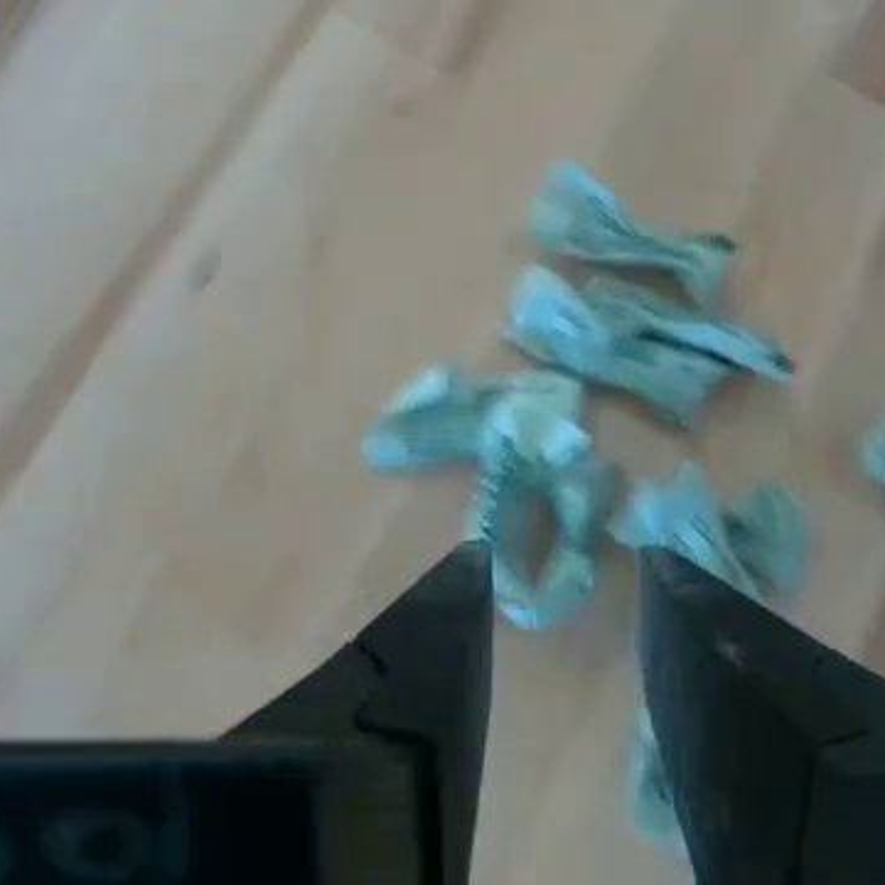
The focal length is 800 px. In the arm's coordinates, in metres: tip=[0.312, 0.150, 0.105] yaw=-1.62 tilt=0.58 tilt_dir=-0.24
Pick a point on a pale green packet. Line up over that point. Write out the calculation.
Pale green packet: at (586, 229)
Going straight down, the gripper lands at: (492, 608)
Offset right in the image ≈ 0.025 m
Offset up in the image ≈ 0.104 m
Image right, in the arm's axes = (cos(yaw), sin(yaw)) = (cos(-1.62), sin(-1.62)) = (-0.049, -0.999)
Image up, in the arm's axes = (-sin(yaw), cos(yaw)) = (0.999, -0.049)
Move = offset right × image right + offset up × image up = 0.025 × (-0.049, -0.999) + 0.104 × (0.999, -0.049) = (0.103, -0.030) m
Goal = tip + move = (0.312, 0.150) + (0.103, -0.030) = (0.415, 0.120) m
Length of the move = √(0.103² + (-0.030)²) = 0.107 m
Lined up already (within 0.02 m)? 0.107 ≥ 0.02, so no
